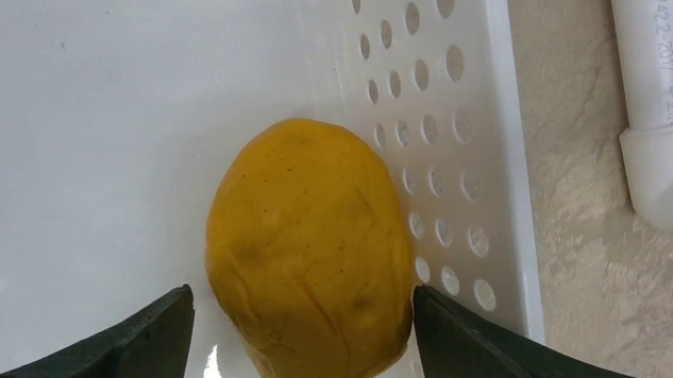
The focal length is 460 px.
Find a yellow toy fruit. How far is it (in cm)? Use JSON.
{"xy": [308, 245], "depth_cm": 12.0}
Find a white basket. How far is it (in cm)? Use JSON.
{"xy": [67, 91], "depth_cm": 15.1}
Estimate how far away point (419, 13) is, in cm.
11.8
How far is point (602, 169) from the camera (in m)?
0.213
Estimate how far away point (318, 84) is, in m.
0.171
